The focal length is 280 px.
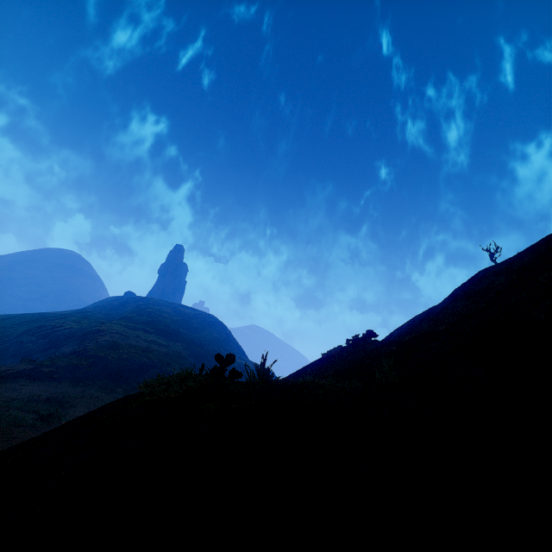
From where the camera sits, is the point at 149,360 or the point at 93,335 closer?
the point at 149,360

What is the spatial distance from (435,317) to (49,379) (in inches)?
1190

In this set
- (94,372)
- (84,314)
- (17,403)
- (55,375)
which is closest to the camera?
(17,403)

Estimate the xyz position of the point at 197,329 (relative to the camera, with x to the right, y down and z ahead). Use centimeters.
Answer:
(-1976, 1365, 6988)

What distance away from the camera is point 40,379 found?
77.6 ft

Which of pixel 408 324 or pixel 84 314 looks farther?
pixel 84 314

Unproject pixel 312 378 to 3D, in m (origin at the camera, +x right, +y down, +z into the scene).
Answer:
(0.50, 1.38, 3.73)

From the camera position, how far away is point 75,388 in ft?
78.1

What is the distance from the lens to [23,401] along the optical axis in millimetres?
16984

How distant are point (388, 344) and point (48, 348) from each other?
5034 centimetres

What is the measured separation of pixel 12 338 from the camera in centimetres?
4641

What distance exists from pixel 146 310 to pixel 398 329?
6743 centimetres

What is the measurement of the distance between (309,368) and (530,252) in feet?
23.0

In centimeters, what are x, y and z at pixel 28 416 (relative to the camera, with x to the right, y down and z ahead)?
(-1167, 662, 1303)

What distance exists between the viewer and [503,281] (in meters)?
6.99

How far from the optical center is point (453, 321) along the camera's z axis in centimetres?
606

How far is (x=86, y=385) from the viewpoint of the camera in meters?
25.6

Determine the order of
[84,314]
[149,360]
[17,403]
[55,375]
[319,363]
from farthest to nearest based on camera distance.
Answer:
1. [84,314]
2. [149,360]
3. [55,375]
4. [17,403]
5. [319,363]

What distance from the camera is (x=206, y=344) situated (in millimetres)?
63406

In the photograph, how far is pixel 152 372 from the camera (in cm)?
3281

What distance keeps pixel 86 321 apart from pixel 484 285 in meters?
68.4

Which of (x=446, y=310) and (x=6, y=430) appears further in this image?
(x=6, y=430)

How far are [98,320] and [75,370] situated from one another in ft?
130
